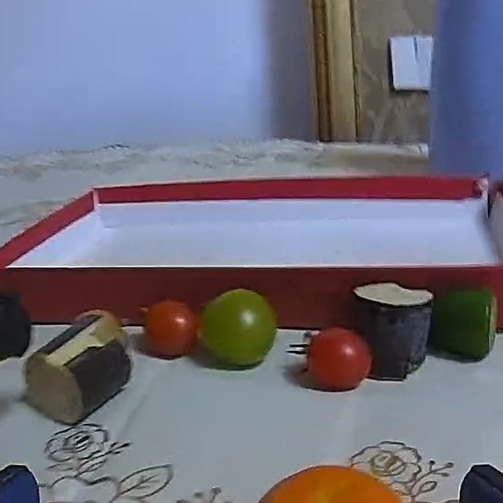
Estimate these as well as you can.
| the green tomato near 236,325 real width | 3.4 centimetres |
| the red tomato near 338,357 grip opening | 2.7 centimetres |
